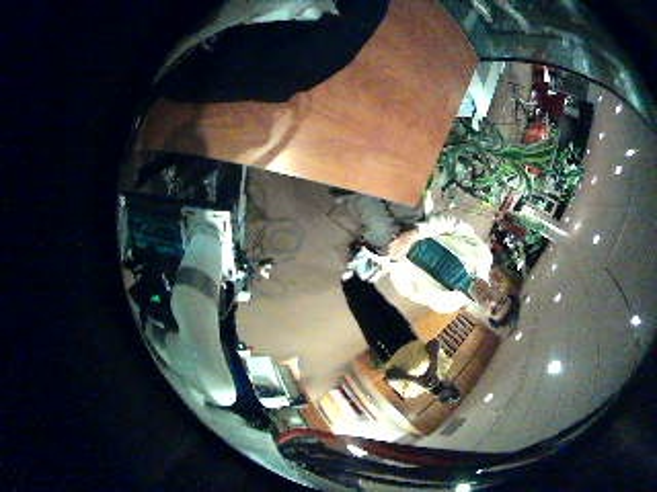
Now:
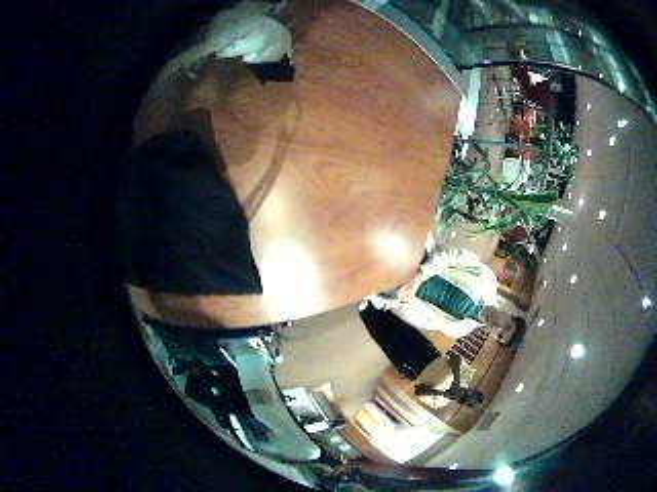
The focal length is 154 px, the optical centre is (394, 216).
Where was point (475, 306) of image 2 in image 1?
[467, 277]
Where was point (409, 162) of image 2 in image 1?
[430, 80]
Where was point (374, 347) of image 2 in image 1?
[350, 328]
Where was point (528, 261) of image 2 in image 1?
[515, 276]
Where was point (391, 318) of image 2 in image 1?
[374, 293]
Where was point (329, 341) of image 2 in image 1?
[305, 308]
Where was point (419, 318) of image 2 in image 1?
[406, 284]
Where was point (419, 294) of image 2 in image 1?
[411, 255]
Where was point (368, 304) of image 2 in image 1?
[353, 274]
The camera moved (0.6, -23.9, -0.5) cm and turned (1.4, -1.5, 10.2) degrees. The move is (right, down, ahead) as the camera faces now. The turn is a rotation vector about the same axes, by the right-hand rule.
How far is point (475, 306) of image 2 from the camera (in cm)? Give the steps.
Same point in image 1: (467, 277)
Lens distortion: too large to triangulate
Depth ~ 72.8 cm
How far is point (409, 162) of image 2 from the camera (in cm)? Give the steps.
Same point in image 1: (430, 80)
Lens distortion: too large to triangulate
Depth ~ 31.7 cm
